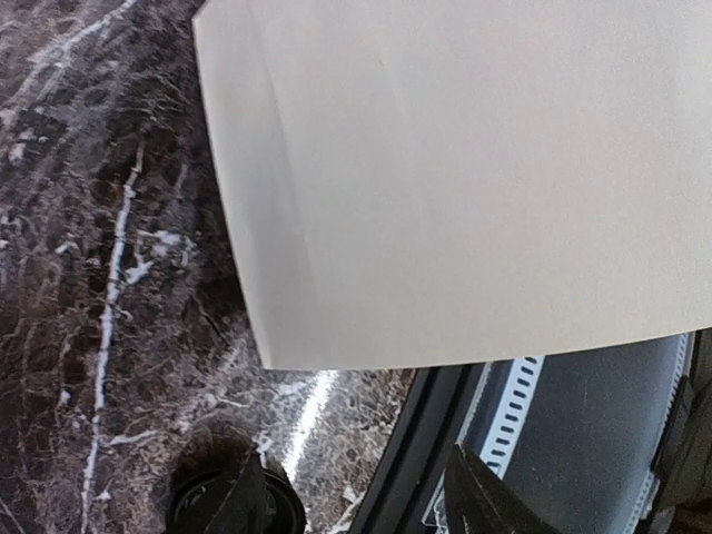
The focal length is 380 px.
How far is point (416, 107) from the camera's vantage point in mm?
112

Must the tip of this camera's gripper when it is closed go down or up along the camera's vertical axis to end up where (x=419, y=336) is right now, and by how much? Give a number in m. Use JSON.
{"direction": "up", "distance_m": 0.032}

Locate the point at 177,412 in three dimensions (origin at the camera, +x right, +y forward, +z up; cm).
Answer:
(-10.6, 21.2, -9.0)

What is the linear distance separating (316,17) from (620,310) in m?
0.148

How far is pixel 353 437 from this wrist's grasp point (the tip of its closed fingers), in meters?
0.168

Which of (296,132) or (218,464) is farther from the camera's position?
(218,464)

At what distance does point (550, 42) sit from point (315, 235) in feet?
0.351

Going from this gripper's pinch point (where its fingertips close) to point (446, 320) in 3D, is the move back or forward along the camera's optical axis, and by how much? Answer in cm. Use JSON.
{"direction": "forward", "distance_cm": 2.3}

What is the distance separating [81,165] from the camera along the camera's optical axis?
0.204 metres

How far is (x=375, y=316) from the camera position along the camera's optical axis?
0.134 metres

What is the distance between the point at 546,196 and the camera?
0.092 m

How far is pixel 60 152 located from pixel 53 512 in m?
0.247

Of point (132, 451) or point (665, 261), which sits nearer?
point (665, 261)

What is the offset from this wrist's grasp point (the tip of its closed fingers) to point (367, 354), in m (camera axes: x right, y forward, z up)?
(0.005, 0.046, 0.022)

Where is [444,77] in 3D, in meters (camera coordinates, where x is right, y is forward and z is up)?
(0.030, 0.105, 0.059)

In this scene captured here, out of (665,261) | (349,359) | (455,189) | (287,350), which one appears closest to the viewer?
(665,261)

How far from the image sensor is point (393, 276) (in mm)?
127

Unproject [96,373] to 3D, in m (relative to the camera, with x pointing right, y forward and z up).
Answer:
(-0.156, 0.197, -0.065)

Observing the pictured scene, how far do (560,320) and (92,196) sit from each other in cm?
25.7

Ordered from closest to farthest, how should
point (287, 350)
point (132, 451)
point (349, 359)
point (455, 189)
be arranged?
point (455, 189) < point (349, 359) < point (287, 350) < point (132, 451)

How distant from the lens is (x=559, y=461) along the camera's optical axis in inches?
12.24

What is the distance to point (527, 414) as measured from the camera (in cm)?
30.0

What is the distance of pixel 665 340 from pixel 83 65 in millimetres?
737

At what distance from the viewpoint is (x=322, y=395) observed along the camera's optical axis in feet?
0.801

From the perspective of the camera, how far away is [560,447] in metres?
0.312

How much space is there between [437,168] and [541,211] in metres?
0.034

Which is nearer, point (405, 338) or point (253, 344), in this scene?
point (405, 338)
